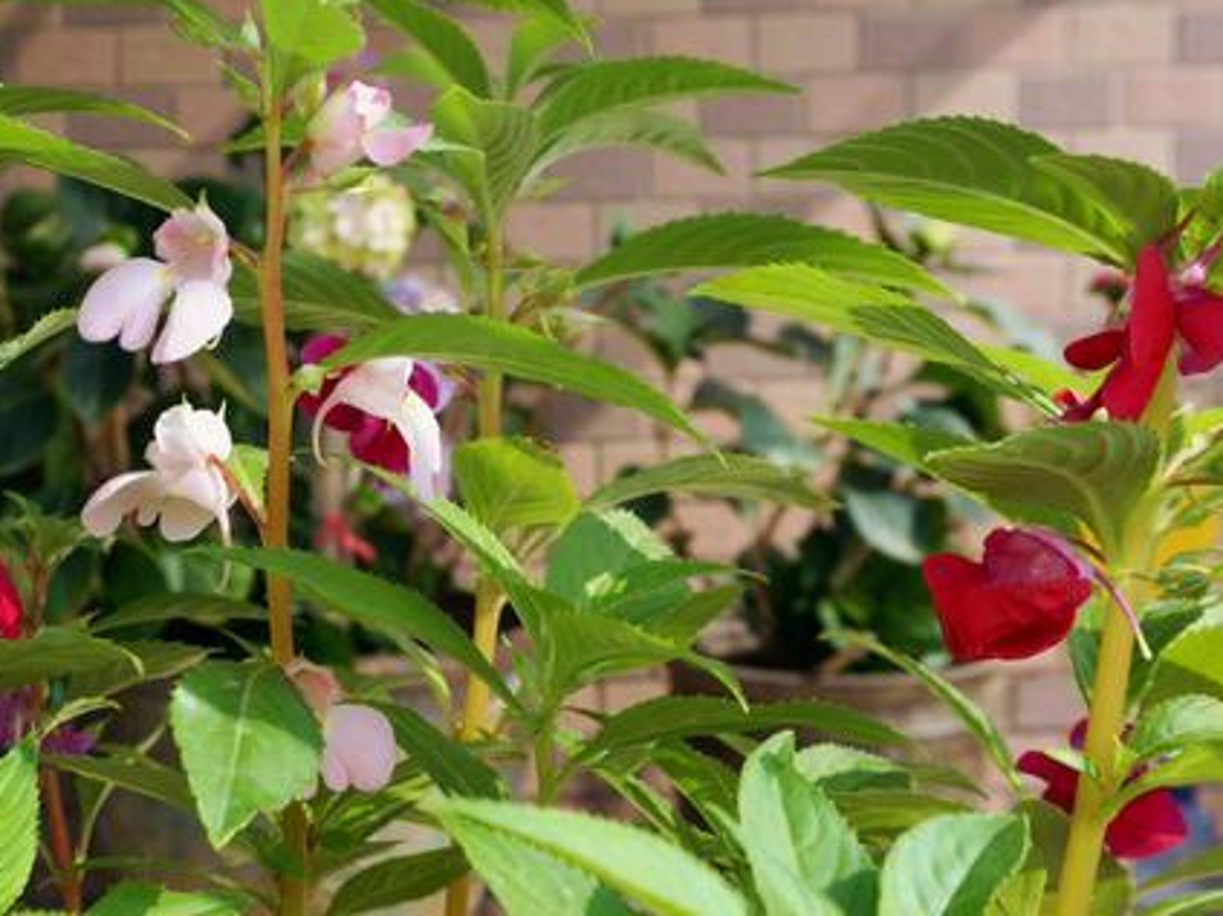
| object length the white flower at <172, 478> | 40 mm. |
